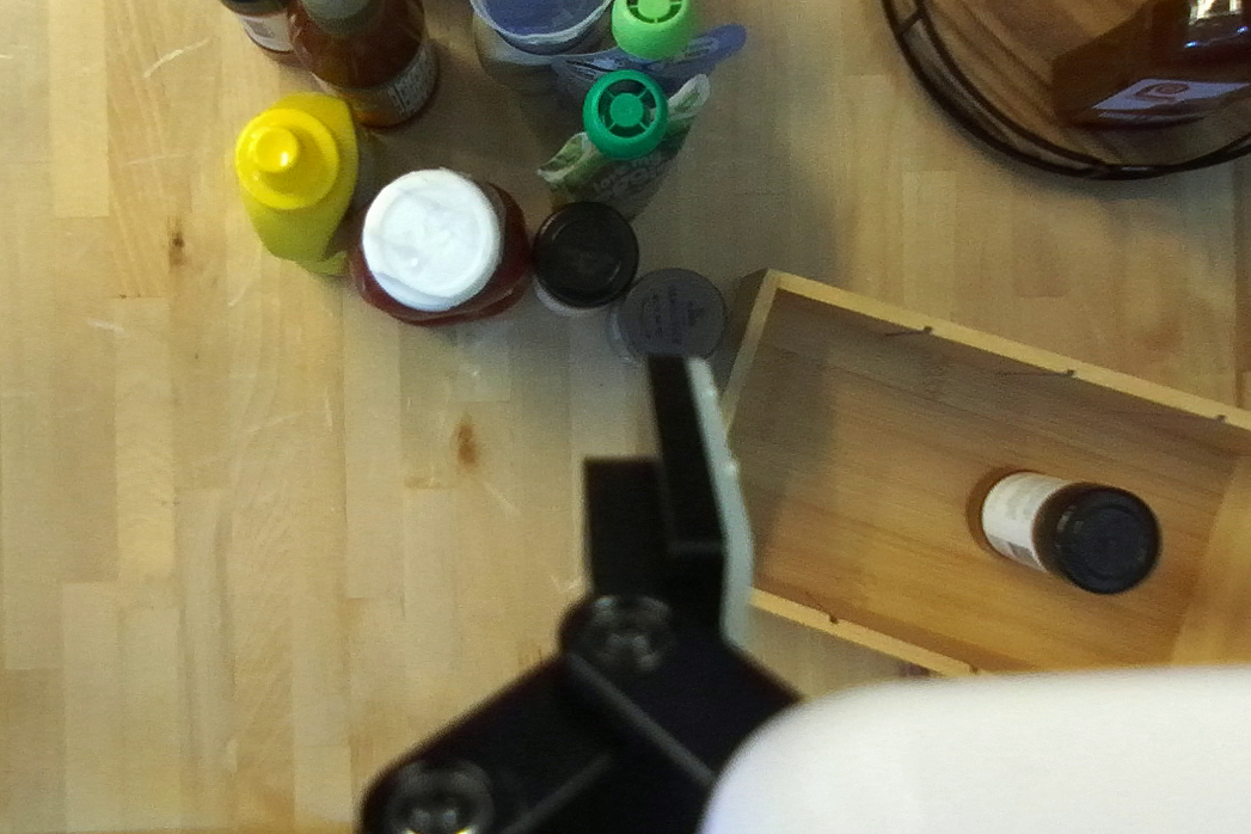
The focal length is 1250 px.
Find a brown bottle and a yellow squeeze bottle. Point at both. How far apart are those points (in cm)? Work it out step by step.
Brown bottle: pixel (355, 26), depth ~ 48.2 cm
Yellow squeeze bottle: pixel (300, 139), depth ~ 47.5 cm
Gap in the image plane ~ 4.9 cm
Depth gap = 48.2 - 47.5 = 0.7 cm
Straight-line distance = sqrt(gap in the image plane**2 + depth gap**2) = sqrt(4.9**2 + 0.7**2) = 4.9 cm
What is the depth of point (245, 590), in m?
0.62
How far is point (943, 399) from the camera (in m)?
0.62
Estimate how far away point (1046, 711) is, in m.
0.09
